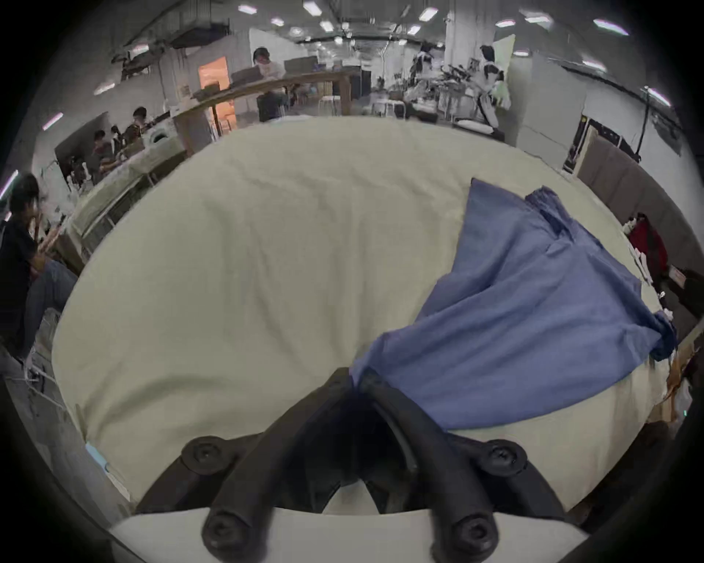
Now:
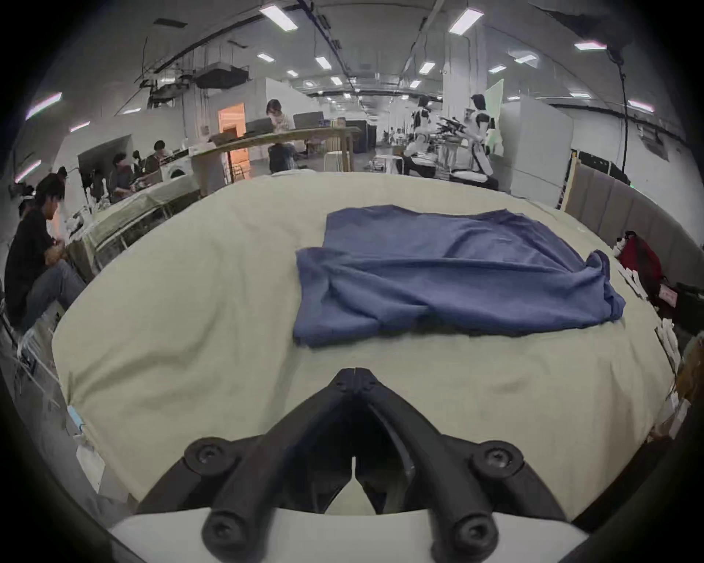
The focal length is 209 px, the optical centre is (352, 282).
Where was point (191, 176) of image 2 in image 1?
[175, 138]
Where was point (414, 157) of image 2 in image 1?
[414, 103]
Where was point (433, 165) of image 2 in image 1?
[434, 112]
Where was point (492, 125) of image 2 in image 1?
[500, 78]
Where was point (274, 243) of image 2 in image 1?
[292, 200]
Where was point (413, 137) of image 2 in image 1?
[414, 83]
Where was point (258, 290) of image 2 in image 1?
[289, 265]
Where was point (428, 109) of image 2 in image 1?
[430, 55]
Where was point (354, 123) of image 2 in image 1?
[349, 68]
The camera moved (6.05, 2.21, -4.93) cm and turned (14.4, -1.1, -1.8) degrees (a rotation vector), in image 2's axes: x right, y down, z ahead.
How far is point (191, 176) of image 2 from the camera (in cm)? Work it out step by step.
Match in image 1: (175, 138)
Lens distortion: too large to triangulate
Depth by eye ≈ 131.5 cm
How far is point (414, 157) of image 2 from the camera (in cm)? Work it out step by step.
Match in image 1: (414, 103)
Lens distortion: too large to triangulate
Depth by eye ≈ 304.2 cm
